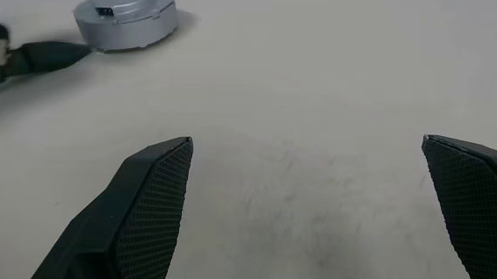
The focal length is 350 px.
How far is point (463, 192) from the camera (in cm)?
8.2
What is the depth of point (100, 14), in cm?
28.4
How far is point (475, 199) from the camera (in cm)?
7.7
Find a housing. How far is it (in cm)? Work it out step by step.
Position in the image: (126, 15)
Edge pixels: (78, 26), (175, 8)
Size in pixels = √((175 - 78)² + (26 - 8)²) = 99 px
Actual size ≈ 8.1 cm
Distance from the camera = focal length × actual size / size in pixels = 350 × 8.1 / 99 = 28.6 cm
